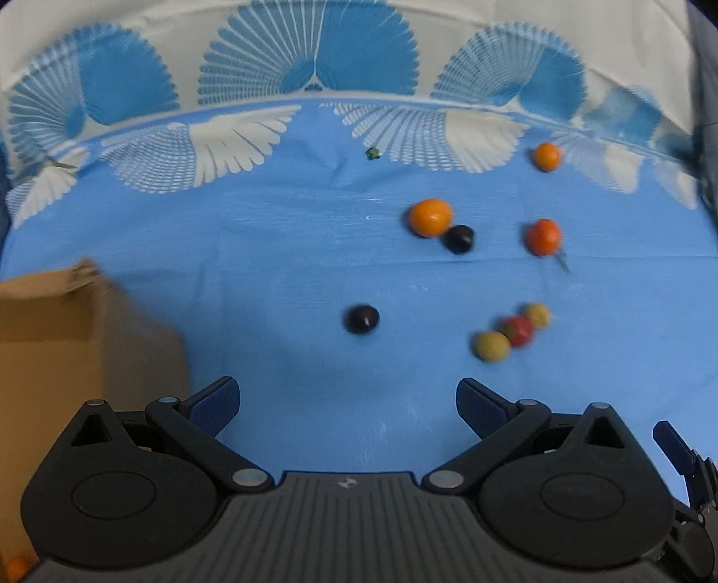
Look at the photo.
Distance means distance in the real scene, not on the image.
* **distance the spot at x=318, y=224 to the spot at x=343, y=123:** 5.2 inches
* **the spot at x=439, y=166 depth from viewpoint:** 13.1 inches
* **the spot at x=369, y=164 depth from viewpoint:** 12.8 inches
* **distance from camera to the spot at x=343, y=123:** 13.0 inches
* **the spot at x=526, y=284 z distance from camera:** 11.4 inches
* **the spot at x=550, y=93 z-depth:** 14.3 inches
* **dist the spot at x=526, y=284 to the spot at x=620, y=243:** 7.7 inches
* **point-to-point distance the spot at x=369, y=164–the spot at x=439, y=166:** 3.0 inches
